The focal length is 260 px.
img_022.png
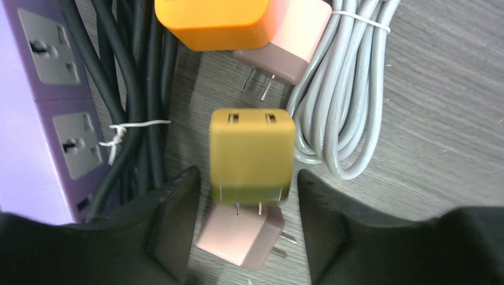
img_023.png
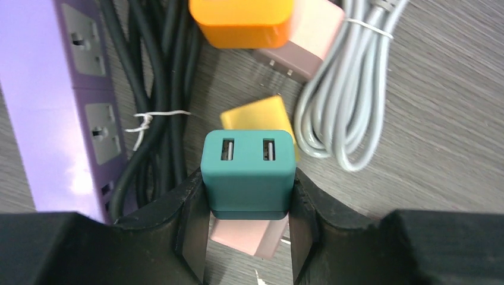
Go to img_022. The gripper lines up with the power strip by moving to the left.
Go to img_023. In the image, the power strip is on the left.
